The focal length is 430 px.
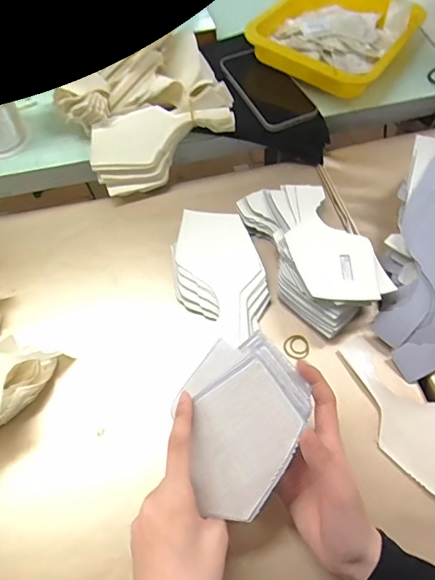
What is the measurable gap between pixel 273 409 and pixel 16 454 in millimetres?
257

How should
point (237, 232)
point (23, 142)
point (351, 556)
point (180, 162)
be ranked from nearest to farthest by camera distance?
point (351, 556) < point (237, 232) < point (23, 142) < point (180, 162)

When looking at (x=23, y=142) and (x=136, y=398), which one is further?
(x=23, y=142)

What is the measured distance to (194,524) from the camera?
1.034 ft

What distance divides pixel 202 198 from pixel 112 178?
11.7cm

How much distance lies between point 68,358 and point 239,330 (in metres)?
0.186

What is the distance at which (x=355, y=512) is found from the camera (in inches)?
12.06

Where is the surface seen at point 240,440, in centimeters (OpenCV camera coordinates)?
(1.8, 12.0, 34.8)

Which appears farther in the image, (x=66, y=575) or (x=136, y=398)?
(x=136, y=398)

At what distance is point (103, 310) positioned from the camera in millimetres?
497

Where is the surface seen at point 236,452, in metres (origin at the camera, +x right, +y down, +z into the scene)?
(0.015, 0.129, 0.346)

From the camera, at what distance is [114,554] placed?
1.244 ft

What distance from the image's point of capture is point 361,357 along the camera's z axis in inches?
17.83

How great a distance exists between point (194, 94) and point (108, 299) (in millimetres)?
286

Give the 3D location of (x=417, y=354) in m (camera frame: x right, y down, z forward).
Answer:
(0.206, 0.066, 0.440)

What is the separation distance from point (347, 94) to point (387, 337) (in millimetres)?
334

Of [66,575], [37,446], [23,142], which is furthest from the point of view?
[23,142]

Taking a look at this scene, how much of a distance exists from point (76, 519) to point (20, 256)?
29.9cm

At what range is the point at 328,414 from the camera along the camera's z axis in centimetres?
35.0

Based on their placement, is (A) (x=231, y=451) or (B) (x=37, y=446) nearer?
(A) (x=231, y=451)

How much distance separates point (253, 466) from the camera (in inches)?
13.37

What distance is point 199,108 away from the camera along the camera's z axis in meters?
0.559

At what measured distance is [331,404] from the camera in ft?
1.159
